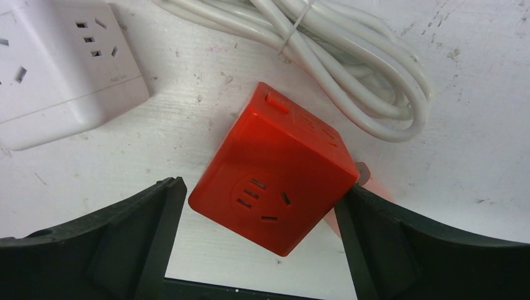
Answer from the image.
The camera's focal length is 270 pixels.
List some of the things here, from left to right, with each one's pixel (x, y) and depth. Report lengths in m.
1. white power strip: [68, 67]; 0.110 m
2. coiled white cable: [375, 79]; 0.139 m

